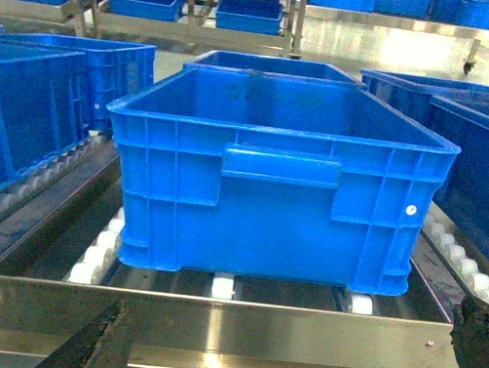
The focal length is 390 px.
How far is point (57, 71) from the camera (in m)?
0.672
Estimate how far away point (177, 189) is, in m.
0.367
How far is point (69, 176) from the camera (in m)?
0.612
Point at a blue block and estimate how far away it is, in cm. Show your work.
Location: (261, 175)
Edge pixels: (122, 161), (433, 195)
Size in pixels = √((433 − 122)² + (195 − 161)²) = 313 px
True size ≈ 29.0 cm
Distance = focal length × true size / size in pixels = 390 × 29.0 / 313 = 36.1 cm
